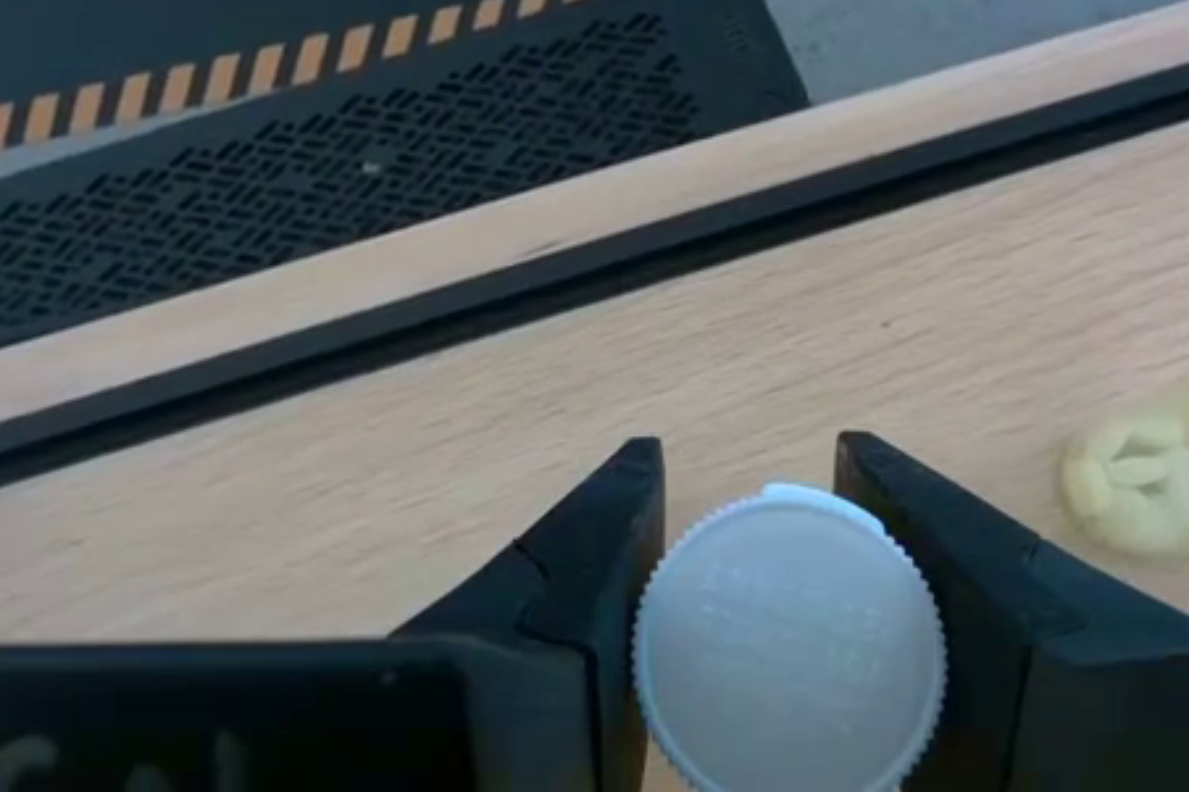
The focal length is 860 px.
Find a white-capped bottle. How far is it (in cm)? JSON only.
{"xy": [785, 640], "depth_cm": 6.9}
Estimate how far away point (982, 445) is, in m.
0.139
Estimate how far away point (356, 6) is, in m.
1.164
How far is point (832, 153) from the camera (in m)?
0.182
